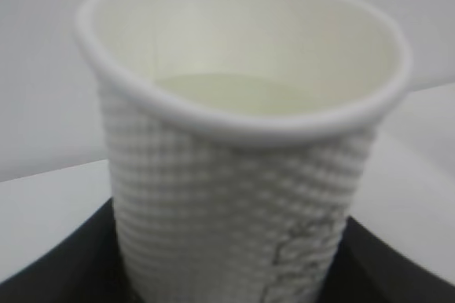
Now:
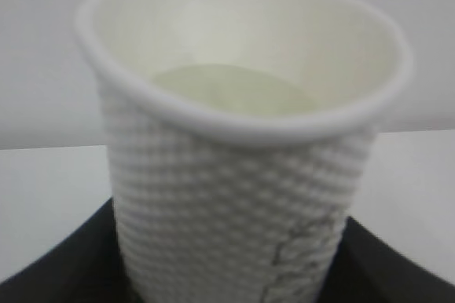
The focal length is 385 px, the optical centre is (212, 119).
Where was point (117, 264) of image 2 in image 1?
on the gripper
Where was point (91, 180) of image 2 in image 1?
out of view
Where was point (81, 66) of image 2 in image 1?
out of view
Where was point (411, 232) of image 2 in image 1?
hidden
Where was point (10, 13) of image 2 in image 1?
out of view
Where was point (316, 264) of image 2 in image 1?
on the gripper
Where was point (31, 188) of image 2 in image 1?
out of view
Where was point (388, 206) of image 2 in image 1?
hidden
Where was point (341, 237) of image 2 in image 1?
on the gripper
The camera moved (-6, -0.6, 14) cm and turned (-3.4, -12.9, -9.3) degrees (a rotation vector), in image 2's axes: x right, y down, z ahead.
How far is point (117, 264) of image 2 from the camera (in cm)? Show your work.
Same point in image 1: it moves with the camera, so can't triangulate
Estimated depth ≈ 9.8 cm
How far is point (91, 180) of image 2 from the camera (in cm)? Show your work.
Same point in image 1: out of view, so can't triangulate
Estimated depth ≈ 27.4 cm
